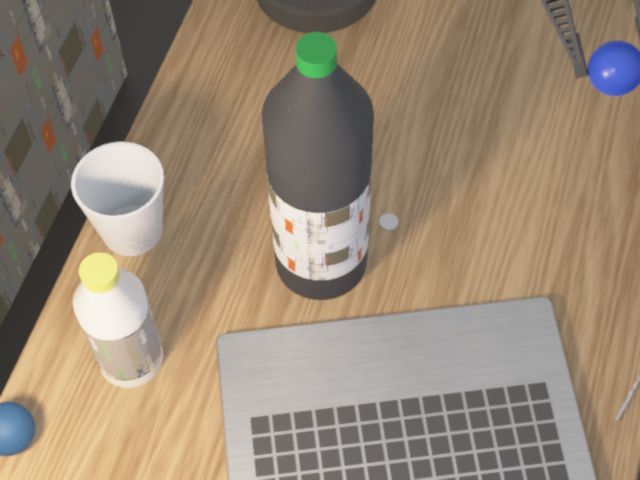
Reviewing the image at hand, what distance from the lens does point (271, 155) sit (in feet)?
2.963

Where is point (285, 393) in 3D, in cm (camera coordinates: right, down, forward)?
(-3.1, 13.6, 101.3)

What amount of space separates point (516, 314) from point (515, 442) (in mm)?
124

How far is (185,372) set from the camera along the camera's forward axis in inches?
40.85

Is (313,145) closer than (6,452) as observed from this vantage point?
Yes

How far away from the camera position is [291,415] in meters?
1.003

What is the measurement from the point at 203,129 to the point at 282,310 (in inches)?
8.86

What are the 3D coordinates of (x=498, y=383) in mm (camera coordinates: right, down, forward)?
(158, 127, 1015)

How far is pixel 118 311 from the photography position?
36.38 inches

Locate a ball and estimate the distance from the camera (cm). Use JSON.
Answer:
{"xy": [615, 68], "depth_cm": 86.4}

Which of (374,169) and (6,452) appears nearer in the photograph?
(6,452)

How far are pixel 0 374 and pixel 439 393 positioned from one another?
0.986 metres

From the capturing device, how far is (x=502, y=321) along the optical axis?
1.046m

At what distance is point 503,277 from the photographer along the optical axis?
108.3 cm

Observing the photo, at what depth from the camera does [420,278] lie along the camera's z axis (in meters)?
1.084

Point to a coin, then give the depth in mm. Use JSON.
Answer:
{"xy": [388, 221], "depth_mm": 1114}

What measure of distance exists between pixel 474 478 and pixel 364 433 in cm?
10.1

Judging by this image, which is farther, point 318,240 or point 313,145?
point 318,240

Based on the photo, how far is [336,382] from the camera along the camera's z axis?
3.340 ft
